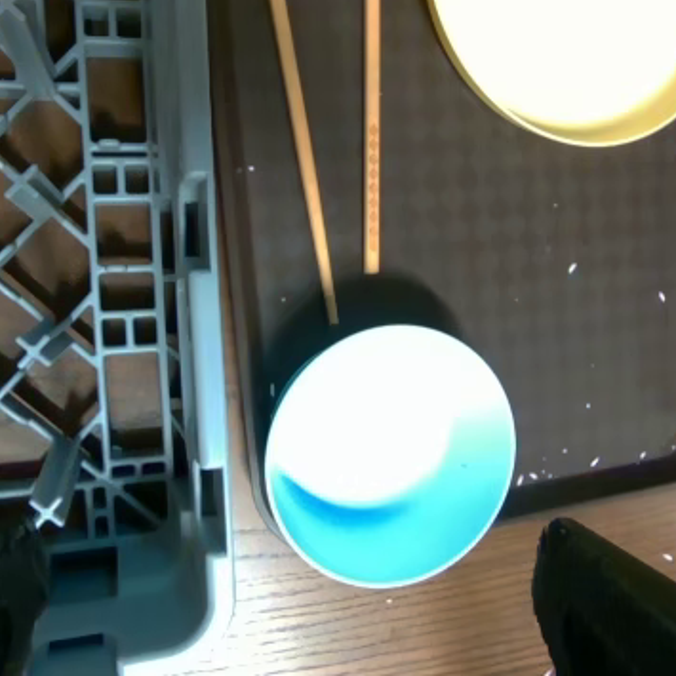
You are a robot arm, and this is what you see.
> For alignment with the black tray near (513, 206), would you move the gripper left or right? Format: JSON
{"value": "right"}
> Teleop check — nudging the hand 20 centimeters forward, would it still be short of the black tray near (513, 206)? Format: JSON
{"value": true}
